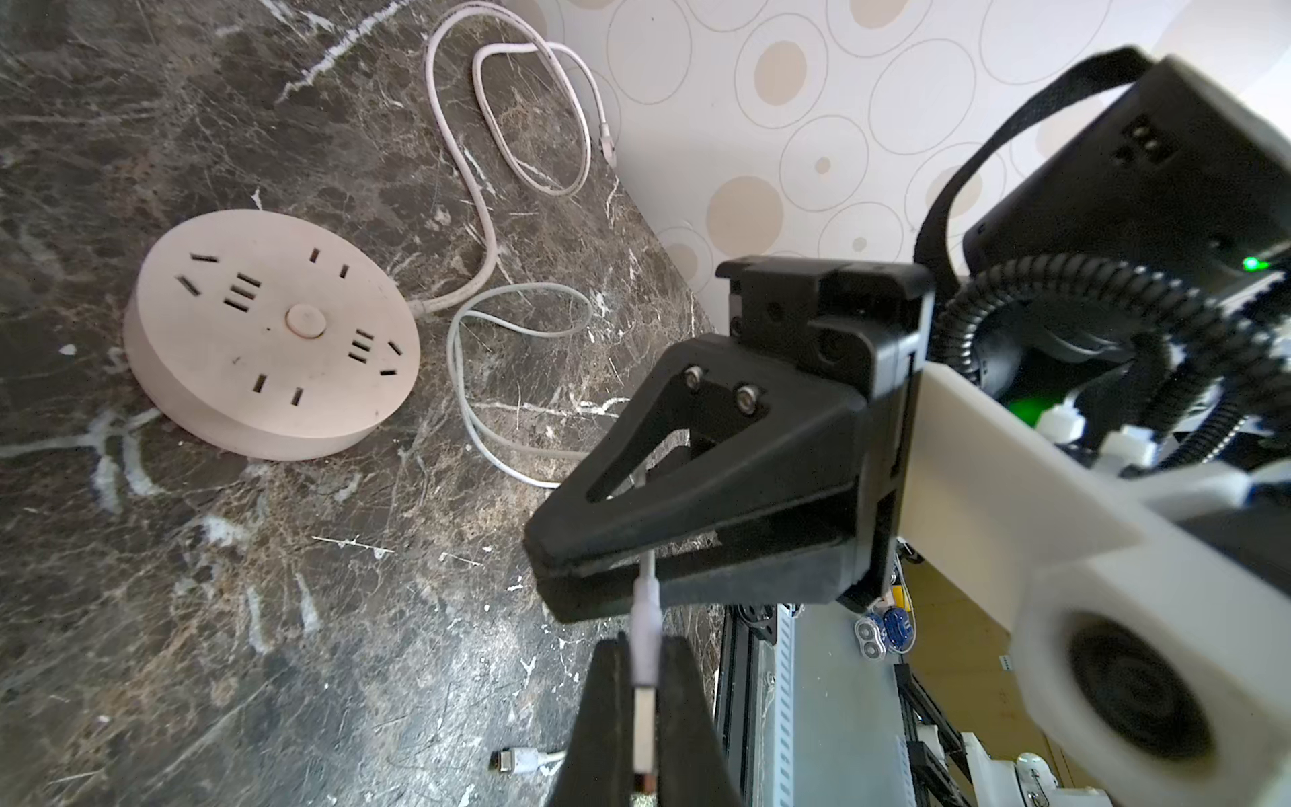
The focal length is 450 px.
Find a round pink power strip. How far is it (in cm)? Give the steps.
Location: (271, 329)
Edge pixels: (234, 451), (312, 224)
Apparent size = √((312 − 234)² + (451 − 224)²) = 240 px
Physical size ≈ 10.1 cm
Distance from the camera = focal length × physical size / apparent size = 450 × 10.1 / 240 = 18.9 cm
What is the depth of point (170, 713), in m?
0.150
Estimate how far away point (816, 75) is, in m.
0.519
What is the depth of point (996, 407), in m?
0.105
